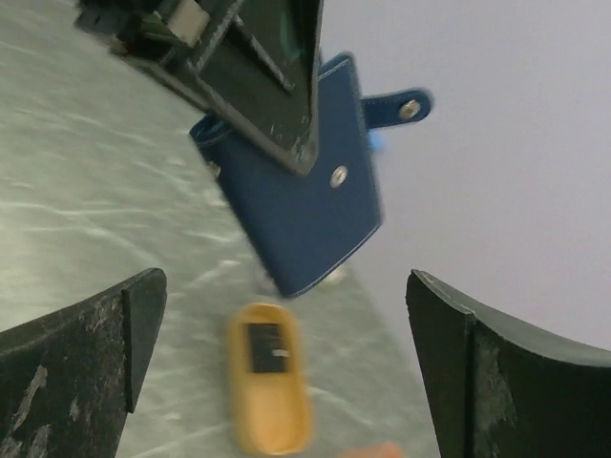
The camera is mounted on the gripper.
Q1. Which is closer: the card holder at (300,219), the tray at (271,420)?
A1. the card holder

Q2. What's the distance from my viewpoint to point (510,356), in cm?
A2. 7.6 cm

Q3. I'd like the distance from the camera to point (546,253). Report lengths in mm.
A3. 680 mm

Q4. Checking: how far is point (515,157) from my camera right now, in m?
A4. 0.663 m

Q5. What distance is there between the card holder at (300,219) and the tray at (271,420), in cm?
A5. 43.8 cm

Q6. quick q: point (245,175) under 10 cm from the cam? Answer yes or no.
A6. no

